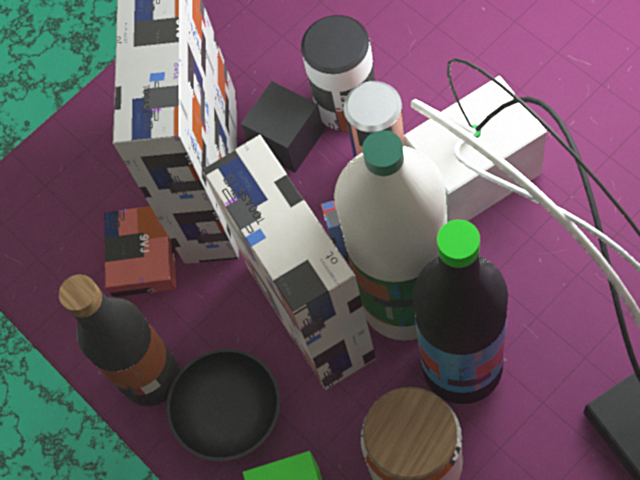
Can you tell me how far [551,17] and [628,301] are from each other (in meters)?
0.411

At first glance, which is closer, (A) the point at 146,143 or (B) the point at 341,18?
(A) the point at 146,143

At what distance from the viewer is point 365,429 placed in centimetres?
98.1

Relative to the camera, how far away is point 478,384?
1.046 metres

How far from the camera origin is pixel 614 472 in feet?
3.467

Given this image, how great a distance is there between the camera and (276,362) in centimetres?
113.6

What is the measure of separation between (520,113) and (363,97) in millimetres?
150

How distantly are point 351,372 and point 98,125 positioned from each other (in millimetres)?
393

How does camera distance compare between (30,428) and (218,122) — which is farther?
(30,428)

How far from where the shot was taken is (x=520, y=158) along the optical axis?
111.5 cm

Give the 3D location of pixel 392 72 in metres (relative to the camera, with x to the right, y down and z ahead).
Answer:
(0.077, -0.177, 1.247)

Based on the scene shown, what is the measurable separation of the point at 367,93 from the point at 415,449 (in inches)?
12.99

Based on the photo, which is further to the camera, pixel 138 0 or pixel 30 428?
pixel 30 428

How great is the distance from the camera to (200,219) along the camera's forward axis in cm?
109.2

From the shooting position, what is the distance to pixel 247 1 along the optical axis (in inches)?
51.39

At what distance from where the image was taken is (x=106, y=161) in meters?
1.246

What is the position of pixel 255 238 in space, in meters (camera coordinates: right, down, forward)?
(-0.052, -0.001, 0.949)
